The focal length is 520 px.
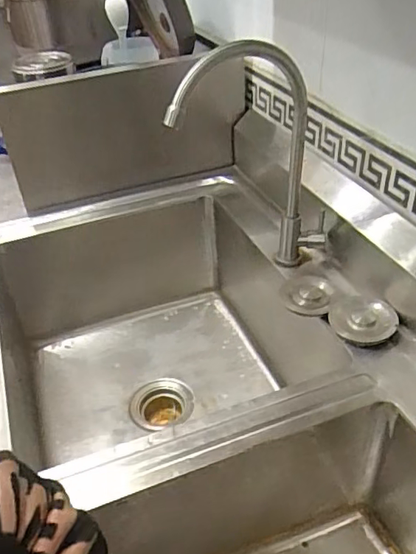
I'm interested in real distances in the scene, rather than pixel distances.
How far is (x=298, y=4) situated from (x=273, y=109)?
16.7 cm

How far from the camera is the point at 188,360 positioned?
0.990 m

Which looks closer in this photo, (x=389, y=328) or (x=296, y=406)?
(x=296, y=406)

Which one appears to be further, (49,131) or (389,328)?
(49,131)

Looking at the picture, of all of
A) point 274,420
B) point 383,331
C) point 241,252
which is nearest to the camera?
point 274,420

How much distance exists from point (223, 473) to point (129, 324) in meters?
0.550

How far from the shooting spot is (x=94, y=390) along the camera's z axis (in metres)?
0.947

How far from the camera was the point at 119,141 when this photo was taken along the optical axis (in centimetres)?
102.2

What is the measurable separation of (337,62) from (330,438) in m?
0.506

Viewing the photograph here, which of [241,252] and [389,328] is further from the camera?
[241,252]

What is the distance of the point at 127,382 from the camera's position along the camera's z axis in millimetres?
956

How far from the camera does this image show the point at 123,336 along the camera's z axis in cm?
104.6

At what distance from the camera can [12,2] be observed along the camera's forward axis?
4.706 ft

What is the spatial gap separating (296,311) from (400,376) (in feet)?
0.518

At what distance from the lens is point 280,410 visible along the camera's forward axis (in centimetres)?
57.9

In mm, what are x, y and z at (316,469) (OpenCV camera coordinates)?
(132, 236, 630)

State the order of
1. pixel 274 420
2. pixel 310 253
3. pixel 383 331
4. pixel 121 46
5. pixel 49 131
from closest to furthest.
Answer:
pixel 274 420 < pixel 383 331 < pixel 310 253 < pixel 49 131 < pixel 121 46

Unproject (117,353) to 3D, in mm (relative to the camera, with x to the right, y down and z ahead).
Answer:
(-176, 150, 1014)

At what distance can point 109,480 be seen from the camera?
52.1 centimetres

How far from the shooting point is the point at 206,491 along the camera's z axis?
1.883 feet

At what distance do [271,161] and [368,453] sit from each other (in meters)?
0.582

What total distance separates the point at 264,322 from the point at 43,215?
0.501 metres

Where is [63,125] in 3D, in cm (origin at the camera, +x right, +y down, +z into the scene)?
(-26.4, -27.7, 97.0)
